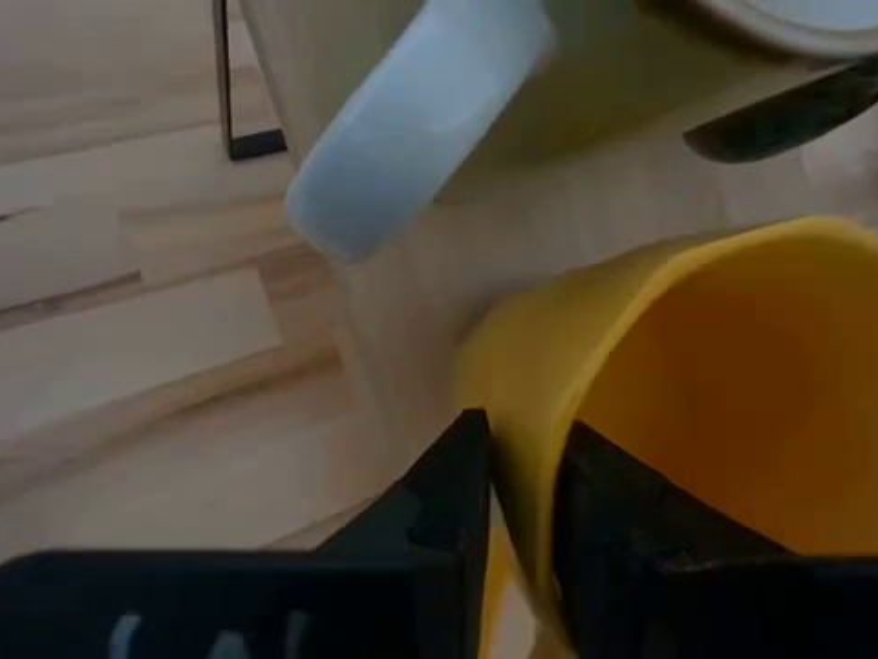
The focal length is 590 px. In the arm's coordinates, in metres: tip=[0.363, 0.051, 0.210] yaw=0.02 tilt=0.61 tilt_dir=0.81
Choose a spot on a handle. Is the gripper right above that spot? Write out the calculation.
Handle: at (412, 121)
Spot straight below the gripper: (389, 415)
Gap right in the picture ≈ -0.031 m (measured in the arm's xy plane; from this camera angle, the point appears right of the landing spot)
Gap up in the picture ≈ 0.043 m
Picture right, in the arm's axes = (cos(yaw), sin(yaw)) = (cos(0.02), sin(0.02)) = (1.000, 0.020)
Picture up, in the arm's axes = (-sin(yaw), cos(yaw)) = (-0.020, 1.000)
Move = gap right × picture right + gap up × picture up = -0.031 × (1.000, 0.020) + 0.043 × (-0.020, 1.000) = (-0.032, 0.042) m
Goal = tip + move = (0.363, 0.051) + (-0.032, 0.042) = (0.331, 0.093) m
Length of the move = √((-0.032)² + 0.042²) = 0.053 m
Lined up (within 0.02 m)? 0.053 ≥ 0.02, so no
